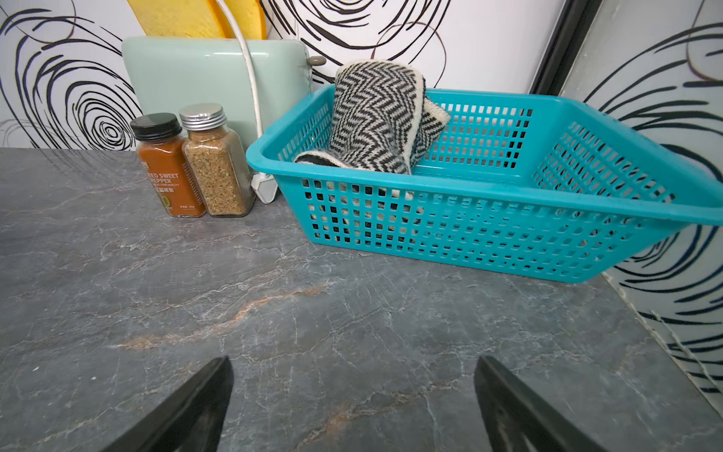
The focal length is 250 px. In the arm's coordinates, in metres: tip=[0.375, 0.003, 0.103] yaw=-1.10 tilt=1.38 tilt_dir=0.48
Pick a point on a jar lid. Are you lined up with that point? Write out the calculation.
Jar lid: pixel (202, 116)
Where the gripper would land if lowered straight down: (358, 451)
Offset right in the image ≈ -0.155 m
Offset up in the image ≈ 0.212 m
Image right, in the arm's axes = (cos(yaw), sin(yaw)) = (cos(-1.10), sin(-1.10)) = (0.454, -0.891)
Image up, in the arm's axes = (-sin(yaw), cos(yaw)) = (0.891, 0.454)
Move = offset right × image right + offset up × image up = -0.155 × (0.454, -0.891) + 0.212 × (0.891, 0.454) = (0.119, 0.234) m
New position = tip + move = (0.375, 0.003) + (0.119, 0.234) = (0.494, 0.237) m
Length of the move = √(0.119² + 0.234²) = 0.263 m
Lined up (within 0.02 m)? 0.263 ≥ 0.02, so no
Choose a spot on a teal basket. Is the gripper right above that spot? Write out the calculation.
Teal basket: pixel (538, 181)
Where the gripper would land if lowered straight down: (358, 451)
Offset right in the image ≈ 0.252 m
Offset up in the image ≈ 0.276 m
Image right, in the arm's axes = (cos(yaw), sin(yaw)) = (cos(-1.10), sin(-1.10)) = (0.454, -0.891)
Image up, in the arm's axes = (-sin(yaw), cos(yaw)) = (0.891, 0.454)
Move = offset right × image right + offset up × image up = 0.252 × (0.454, -0.891) + 0.276 × (0.891, 0.454) = (0.360, -0.099) m
New position = tip + move = (0.375, 0.003) + (0.360, -0.099) = (0.735, -0.096) m
Length of the move = √(0.360² + (-0.099)²) = 0.373 m
Lined up (within 0.02 m)? 0.373 ≥ 0.02, so no
